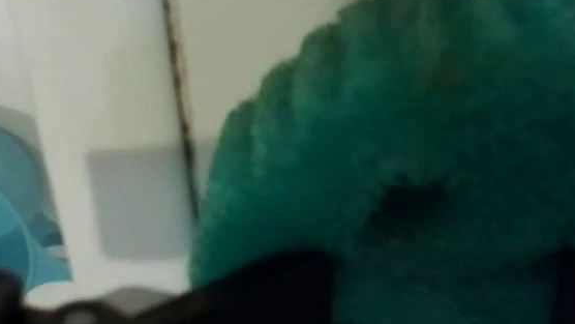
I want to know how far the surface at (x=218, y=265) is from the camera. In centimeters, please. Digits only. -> 13.3
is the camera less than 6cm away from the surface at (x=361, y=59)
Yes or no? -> no
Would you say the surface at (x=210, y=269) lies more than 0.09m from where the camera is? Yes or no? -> yes
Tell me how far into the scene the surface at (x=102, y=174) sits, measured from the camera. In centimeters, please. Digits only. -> 16.9
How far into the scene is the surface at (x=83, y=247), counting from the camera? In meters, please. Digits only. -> 0.178
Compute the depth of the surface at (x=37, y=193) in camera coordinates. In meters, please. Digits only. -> 0.361
